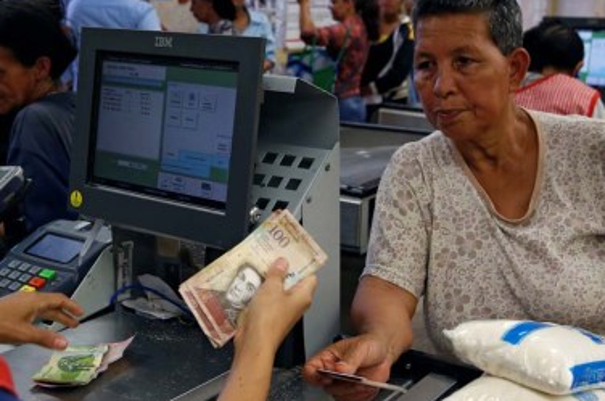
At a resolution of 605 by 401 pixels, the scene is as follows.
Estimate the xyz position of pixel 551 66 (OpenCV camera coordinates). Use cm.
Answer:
(100, -54, 349)

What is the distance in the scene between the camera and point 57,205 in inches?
74.1

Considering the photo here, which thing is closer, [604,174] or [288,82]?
[288,82]

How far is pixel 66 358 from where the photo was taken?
120cm

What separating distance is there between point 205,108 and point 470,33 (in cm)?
47

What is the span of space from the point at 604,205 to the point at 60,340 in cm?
89

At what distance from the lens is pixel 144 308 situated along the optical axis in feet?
4.69

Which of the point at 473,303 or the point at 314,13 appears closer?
the point at 473,303

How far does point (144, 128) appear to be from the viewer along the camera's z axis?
1.33 m

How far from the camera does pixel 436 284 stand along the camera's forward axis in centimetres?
145

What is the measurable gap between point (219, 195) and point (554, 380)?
534mm

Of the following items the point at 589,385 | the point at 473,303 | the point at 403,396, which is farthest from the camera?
the point at 473,303

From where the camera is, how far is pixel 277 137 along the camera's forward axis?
132 centimetres

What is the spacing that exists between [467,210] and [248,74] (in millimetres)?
474

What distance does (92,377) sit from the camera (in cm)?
117

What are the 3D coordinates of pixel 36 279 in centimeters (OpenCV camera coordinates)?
(-44, 13, 145)

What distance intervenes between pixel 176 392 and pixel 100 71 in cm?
53

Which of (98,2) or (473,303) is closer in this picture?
(473,303)

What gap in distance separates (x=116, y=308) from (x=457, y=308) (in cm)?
57

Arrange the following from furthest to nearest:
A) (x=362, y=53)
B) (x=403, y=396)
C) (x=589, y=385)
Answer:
(x=362, y=53) > (x=403, y=396) > (x=589, y=385)

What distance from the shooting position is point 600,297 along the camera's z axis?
1.39 metres

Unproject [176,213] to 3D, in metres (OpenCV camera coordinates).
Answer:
(-0.19, 0.02, 1.28)

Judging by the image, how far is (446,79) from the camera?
1.43m
